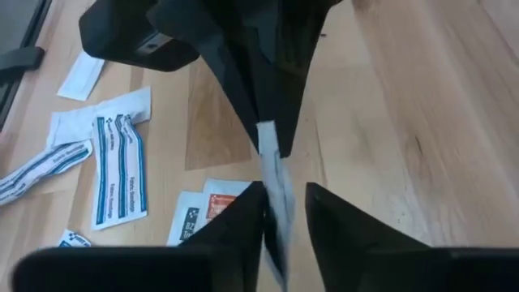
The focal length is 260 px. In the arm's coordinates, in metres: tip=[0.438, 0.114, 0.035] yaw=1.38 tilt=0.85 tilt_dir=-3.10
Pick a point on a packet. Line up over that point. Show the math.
Packet: pixel (274, 175)
Spot straight below the gripper: (286, 191)
Error right in the image: about -0.001 m
Error up in the image: about 0.000 m
Image right, in the arm's axes = (cos(yaw), sin(yaw)) = (cos(1.38), sin(1.38)) = (0.190, 0.982)
Image up, in the arm's axes = (-sin(yaw), cos(yaw)) = (-0.982, 0.190)
Move = error right * image right + error up * image up = -0.001 * (0.190, 0.982) + 0.000 * (-0.982, 0.190) = (0.000, -0.001) m
Goal = tip + move = (0.438, 0.114) + (0.000, -0.001) = (0.438, 0.113) m
Length of the move = sqrt(0.000^2 + (-0.001)^2) = 0.001 m
Lined up already (within 0.02 m)? 0.001 < 0.02, so yes
